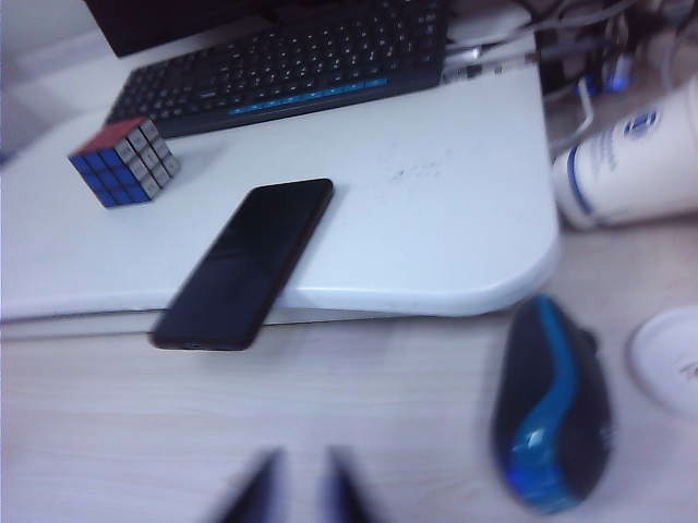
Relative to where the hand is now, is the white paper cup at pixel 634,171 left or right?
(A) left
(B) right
B
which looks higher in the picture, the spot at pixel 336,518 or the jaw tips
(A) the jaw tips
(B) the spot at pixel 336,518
A
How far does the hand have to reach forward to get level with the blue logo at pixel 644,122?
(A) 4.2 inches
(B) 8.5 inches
B
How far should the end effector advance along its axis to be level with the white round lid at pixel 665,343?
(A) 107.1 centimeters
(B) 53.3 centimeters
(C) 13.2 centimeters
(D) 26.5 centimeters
C
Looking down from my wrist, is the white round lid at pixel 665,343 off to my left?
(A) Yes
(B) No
B
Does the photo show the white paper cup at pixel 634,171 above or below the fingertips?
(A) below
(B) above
B
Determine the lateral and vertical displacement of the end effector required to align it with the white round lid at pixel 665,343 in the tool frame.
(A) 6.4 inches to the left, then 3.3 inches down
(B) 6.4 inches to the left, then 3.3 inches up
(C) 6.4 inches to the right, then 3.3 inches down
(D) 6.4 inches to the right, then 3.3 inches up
C
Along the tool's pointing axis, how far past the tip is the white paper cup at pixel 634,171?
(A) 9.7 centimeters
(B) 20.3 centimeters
B
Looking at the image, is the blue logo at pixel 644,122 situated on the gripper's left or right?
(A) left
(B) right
B
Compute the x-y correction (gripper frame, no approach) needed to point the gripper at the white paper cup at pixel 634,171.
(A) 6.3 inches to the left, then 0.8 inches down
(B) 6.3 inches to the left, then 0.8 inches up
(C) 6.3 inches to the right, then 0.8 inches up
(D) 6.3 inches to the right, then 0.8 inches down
D
